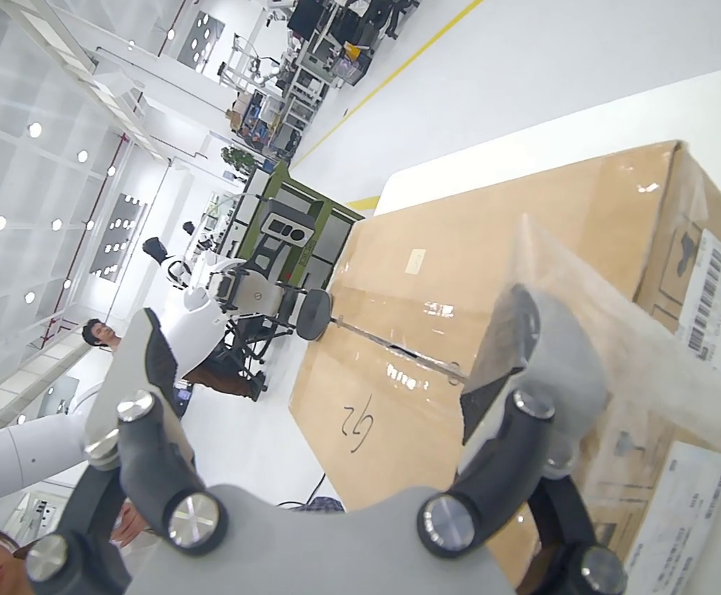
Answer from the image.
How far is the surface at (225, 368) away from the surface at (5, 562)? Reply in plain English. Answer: ~2.338 m
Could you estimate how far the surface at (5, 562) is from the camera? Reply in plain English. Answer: Depth: 0.624 m.
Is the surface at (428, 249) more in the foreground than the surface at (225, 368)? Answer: Yes.
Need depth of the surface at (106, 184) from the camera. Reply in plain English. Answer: Looks like 5.297 m.
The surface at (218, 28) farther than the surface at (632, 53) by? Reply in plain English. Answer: Around 4.066 m deeper.
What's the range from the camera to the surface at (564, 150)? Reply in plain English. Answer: Roughly 0.380 m.
